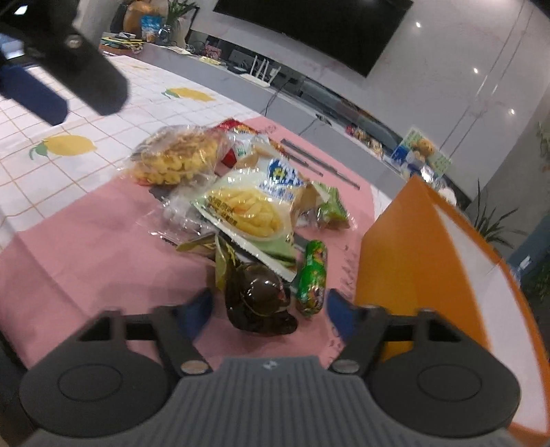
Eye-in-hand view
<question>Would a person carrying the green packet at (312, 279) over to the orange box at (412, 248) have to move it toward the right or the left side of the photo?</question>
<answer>right</answer>
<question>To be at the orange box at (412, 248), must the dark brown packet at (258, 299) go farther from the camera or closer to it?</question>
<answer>farther</answer>
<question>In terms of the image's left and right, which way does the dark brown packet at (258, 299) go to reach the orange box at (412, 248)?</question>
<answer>right</answer>
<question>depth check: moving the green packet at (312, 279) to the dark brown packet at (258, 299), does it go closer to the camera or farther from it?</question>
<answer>closer</answer>
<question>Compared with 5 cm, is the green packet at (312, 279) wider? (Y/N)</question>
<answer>N</answer>
